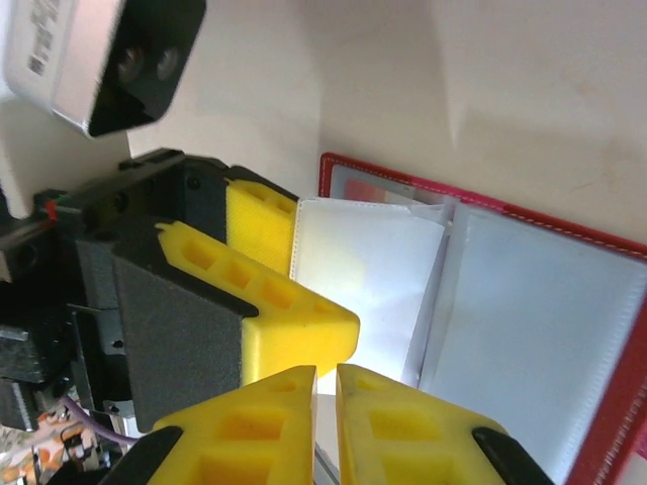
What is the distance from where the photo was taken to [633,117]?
10.6 cm

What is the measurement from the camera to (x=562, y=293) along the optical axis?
0.118m

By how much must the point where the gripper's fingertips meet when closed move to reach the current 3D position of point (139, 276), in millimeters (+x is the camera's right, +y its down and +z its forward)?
(-46, -25, 2)

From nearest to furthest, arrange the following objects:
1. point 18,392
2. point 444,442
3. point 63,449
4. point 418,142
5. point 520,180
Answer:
1. point 444,442
2. point 18,392
3. point 520,180
4. point 418,142
5. point 63,449

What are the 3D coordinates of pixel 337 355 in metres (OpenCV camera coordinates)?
(0.005, 0.033, 0.115)

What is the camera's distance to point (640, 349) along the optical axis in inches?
4.28

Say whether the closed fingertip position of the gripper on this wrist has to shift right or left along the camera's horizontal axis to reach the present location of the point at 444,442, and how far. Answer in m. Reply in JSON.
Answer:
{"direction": "right", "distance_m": 0.017}

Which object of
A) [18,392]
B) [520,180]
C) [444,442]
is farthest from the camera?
[520,180]

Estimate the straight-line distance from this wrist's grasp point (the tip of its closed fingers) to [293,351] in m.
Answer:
0.014

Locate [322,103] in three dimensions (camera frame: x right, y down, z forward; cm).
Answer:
(0.1, -7.3, 20.9)

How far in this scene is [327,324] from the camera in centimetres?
10.8

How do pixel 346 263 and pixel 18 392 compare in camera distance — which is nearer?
pixel 18 392

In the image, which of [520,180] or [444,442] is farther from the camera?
[520,180]

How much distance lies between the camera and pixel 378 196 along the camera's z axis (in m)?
0.179

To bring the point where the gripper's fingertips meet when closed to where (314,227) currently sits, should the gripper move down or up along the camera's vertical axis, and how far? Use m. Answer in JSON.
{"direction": "up", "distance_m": 0.039}

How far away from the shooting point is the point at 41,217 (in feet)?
0.377

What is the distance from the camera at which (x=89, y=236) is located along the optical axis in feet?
0.339

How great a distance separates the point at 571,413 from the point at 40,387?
0.521 feet

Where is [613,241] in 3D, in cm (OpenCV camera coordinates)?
(8.4, 0.0, 11.3)

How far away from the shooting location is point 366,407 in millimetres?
70

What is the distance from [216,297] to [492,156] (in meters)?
0.106

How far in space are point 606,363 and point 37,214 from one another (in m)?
0.171

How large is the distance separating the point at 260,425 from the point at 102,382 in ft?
0.256

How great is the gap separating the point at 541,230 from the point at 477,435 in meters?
0.082

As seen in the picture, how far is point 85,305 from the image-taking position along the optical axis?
4.38 inches

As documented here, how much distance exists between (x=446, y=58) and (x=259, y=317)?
0.389 ft
